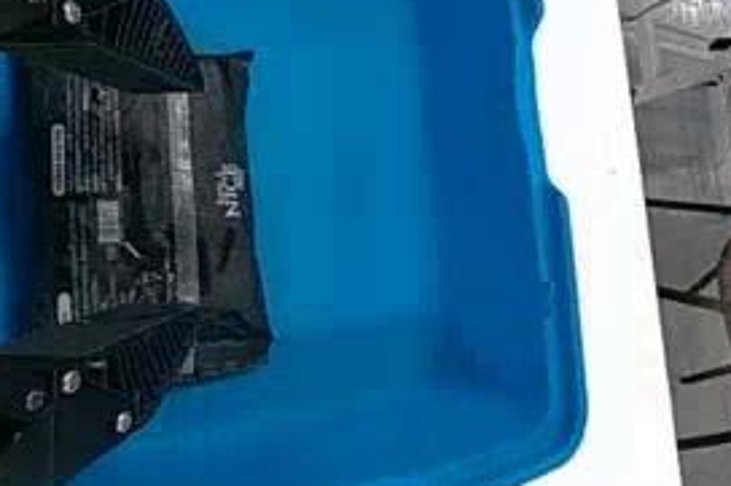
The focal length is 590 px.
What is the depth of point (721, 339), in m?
1.88
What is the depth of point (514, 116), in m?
0.28
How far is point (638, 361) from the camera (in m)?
0.41
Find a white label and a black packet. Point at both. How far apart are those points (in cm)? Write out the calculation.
White label: at (108, 205), depth ≈ 20.5 cm
Black packet: at (138, 154), depth ≈ 21.3 cm
Gap in the image plane ≈ 2.0 cm
Depth gap = 21.3 − 20.5 = 0.8 cm
Distance = √(gap in the image plane² + depth gap²) = √(2.0² + 0.8²) = 2.2 cm
